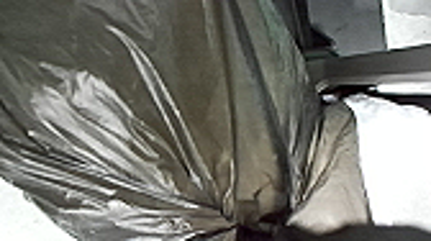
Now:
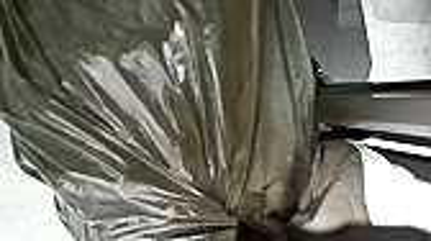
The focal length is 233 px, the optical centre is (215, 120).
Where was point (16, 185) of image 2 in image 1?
hidden
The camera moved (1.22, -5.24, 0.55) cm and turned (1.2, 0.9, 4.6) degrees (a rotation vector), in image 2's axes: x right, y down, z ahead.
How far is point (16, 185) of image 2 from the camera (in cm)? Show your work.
Same point in image 1: hidden, so can't triangulate
Depth by eye ~ 59.8 cm
